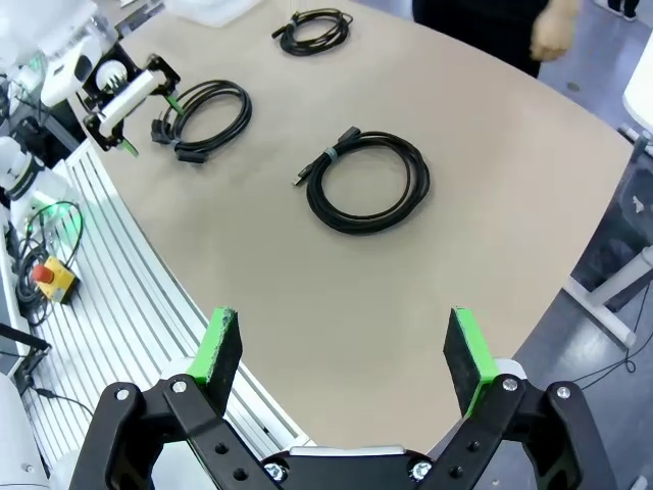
**Question:** Camera distance of the spot at (405, 395)?
(a) 162 mm
(b) 74 mm
(c) 354 mm
**Answer:** c

**Question:** Guess how far the spot at (489, 148) is from the lens.
(a) 289 mm
(b) 450 mm
**Answer:** b

**Question:** how about the spot at (386, 106), is it farther than 200 mm from the camera
(a) Yes
(b) No
**Answer:** a

**Question:** Of the spot at (562, 324) and the spot at (615, 186), is the latter farther from the camera?
(a) No
(b) Yes
**Answer:** a

**Question:** Guess how far the spot at (194, 202) is from the lens.
(a) 1104 mm
(b) 234 mm
(c) 509 mm
(d) 108 mm
**Answer:** c

